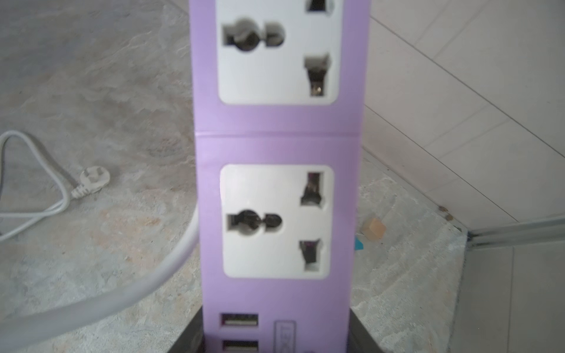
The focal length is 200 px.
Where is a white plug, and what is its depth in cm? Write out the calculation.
Pixel: (95, 175)
Edge pixels: (81, 172), (96, 192)
Apparent size = √((96 − 81)² + (192 − 172)²) = 25 px
True size ≈ 4.4 cm
Depth = focal length × true size / apparent size = 200 × 4.4 / 25 = 35.2 cm
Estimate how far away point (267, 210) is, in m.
0.065
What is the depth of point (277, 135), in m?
0.061
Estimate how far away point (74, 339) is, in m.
0.265
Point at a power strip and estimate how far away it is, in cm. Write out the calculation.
Pixel: (279, 55)
Edge pixels: (197, 176), (357, 176)
Apparent size = 357 − 197 = 160 px
True size ≈ 5.1 cm
Depth = focal length × true size / apparent size = 200 × 5.1 / 160 = 6.4 cm
